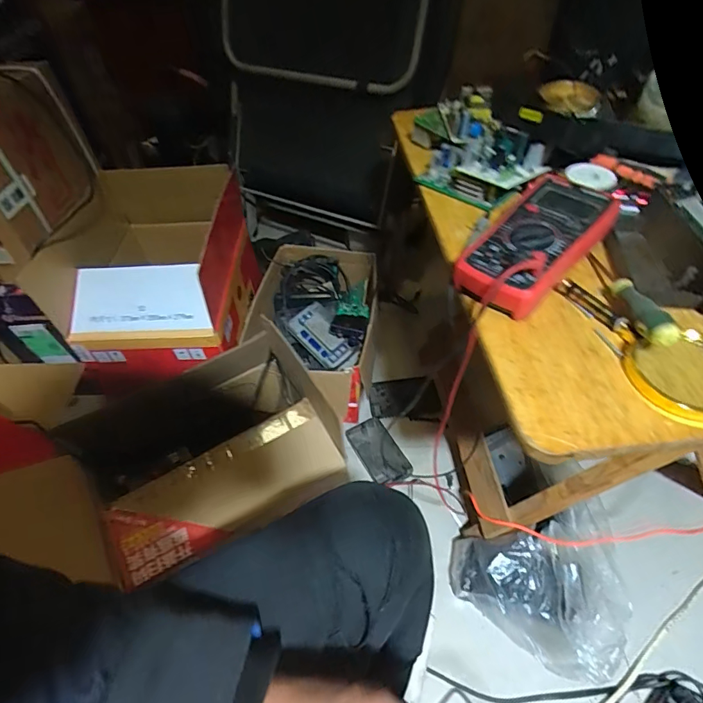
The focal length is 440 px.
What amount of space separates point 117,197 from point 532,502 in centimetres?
102.5

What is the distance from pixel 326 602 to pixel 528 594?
18.82 inches

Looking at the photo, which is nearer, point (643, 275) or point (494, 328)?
point (494, 328)

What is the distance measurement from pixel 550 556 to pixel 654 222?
1.726ft

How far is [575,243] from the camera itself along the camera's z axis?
1.372 ft

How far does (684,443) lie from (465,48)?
87.8cm

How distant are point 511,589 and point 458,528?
0.533 feet

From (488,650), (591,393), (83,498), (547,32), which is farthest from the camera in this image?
(547,32)

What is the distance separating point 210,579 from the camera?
35.7cm

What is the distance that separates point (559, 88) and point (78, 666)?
2.727 feet

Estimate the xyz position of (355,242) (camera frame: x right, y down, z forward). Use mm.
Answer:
(11, -340, 1362)

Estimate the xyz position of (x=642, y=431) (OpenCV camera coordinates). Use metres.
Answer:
(0.227, 0.063, 0.340)

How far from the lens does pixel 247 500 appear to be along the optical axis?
0.589 metres

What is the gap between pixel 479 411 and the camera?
0.911 m

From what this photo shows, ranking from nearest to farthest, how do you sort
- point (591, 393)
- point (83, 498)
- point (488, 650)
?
point (591, 393), point (83, 498), point (488, 650)

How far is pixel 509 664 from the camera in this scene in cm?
68.3

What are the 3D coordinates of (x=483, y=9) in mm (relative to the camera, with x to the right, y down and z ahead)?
(256, -661, 842)

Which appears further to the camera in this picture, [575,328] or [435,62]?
[435,62]

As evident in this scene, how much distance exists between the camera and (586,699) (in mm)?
653

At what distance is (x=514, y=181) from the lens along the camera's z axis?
1.703ft

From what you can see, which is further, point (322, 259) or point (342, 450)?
point (322, 259)

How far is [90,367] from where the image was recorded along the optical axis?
33.39 inches

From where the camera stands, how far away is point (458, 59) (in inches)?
35.53
